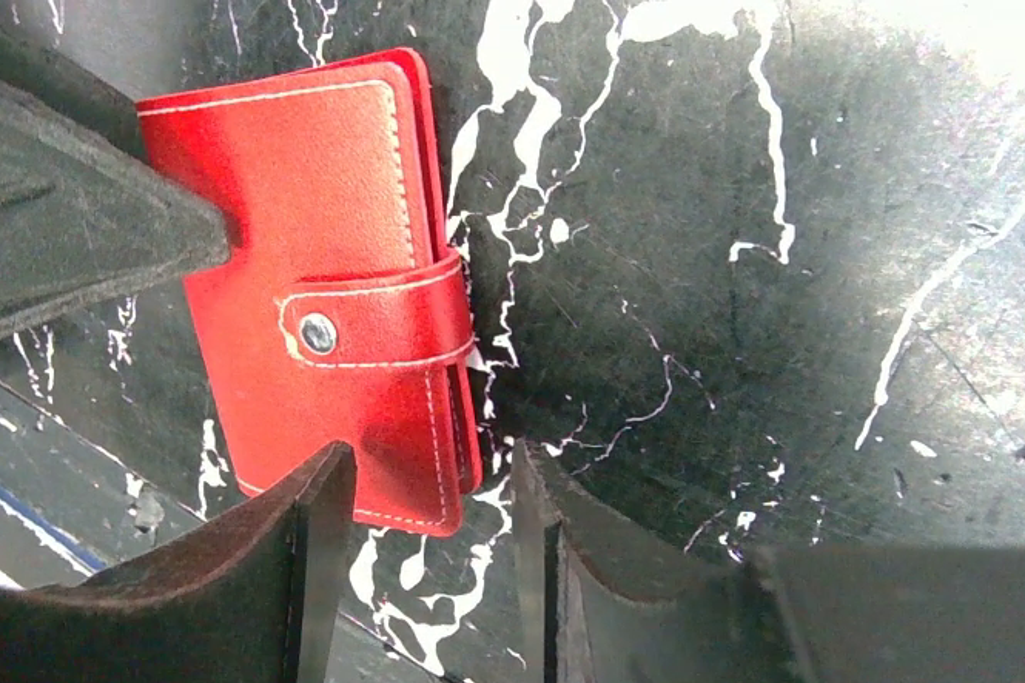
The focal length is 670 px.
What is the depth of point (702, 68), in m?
0.116
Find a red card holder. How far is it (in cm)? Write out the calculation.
Pixel: (333, 316)
Endpoints: (279, 78), (370, 523)
Size in pixels = √((370 − 279)² + (523 − 78)²) = 454 px
True size ≈ 10.3 cm
Distance from the camera = focal length × true size / size in pixels = 670 × 10.3 / 454 = 15.2 cm
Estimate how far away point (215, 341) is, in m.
0.168
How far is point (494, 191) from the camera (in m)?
0.142
